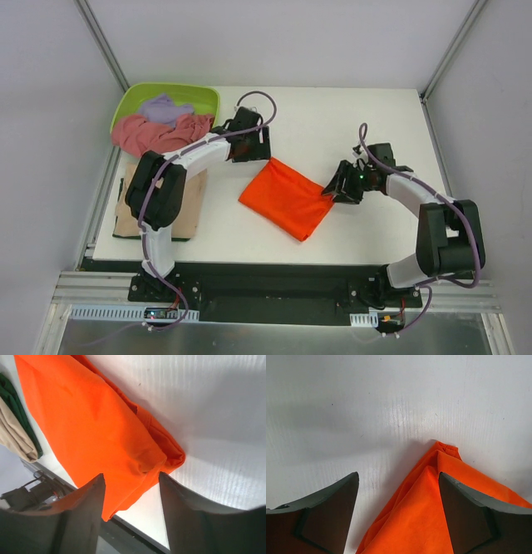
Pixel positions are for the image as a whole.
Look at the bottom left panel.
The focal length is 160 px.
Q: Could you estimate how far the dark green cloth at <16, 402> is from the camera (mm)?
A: 391
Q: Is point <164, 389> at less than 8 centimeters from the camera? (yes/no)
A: no
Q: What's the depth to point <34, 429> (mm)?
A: 432
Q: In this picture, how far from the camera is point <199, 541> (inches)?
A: 2.5
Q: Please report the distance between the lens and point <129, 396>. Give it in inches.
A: 6.8
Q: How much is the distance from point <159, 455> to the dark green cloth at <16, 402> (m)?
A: 0.411
